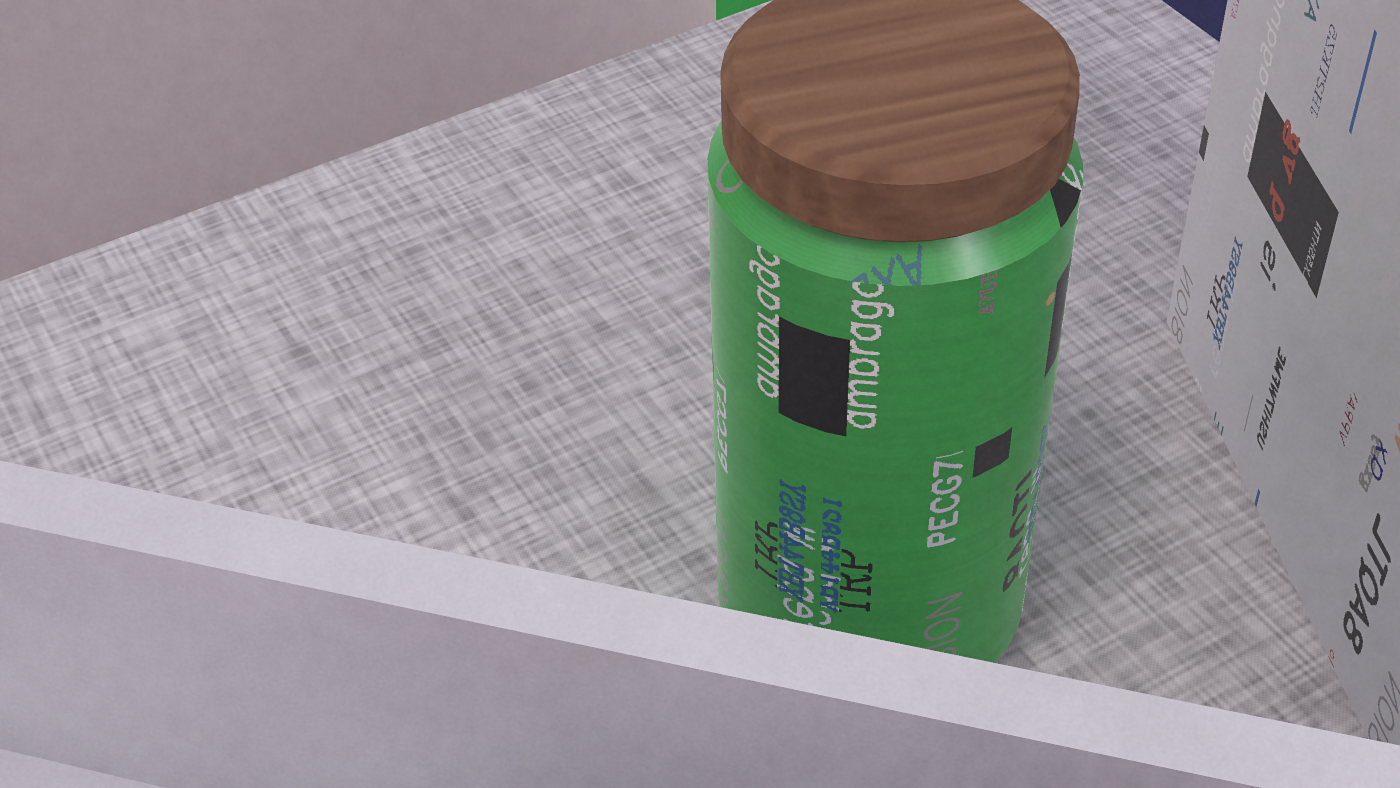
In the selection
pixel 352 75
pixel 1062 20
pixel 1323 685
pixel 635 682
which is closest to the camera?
pixel 635 682

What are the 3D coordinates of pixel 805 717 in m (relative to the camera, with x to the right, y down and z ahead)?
(0.016, 0.050, 0.315)

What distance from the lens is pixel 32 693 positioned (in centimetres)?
37.6

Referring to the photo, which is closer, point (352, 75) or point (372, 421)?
point (372, 421)

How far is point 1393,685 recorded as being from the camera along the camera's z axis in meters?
0.377

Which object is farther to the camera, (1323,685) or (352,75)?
(352,75)

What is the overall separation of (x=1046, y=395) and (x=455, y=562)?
0.352ft

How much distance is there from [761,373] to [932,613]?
2.48 inches

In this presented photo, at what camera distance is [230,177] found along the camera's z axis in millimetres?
772

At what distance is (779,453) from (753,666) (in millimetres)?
50

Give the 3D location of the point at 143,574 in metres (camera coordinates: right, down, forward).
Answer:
(-0.093, 0.030, 0.338)

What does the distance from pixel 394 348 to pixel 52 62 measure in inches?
11.50

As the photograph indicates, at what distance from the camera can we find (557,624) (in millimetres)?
321

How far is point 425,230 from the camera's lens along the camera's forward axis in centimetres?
50.7

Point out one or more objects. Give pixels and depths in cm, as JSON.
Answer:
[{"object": "jar", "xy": [888, 311], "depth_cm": 32.0}]

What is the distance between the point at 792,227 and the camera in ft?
1.053

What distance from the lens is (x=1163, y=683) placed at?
1.322ft

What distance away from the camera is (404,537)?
435mm
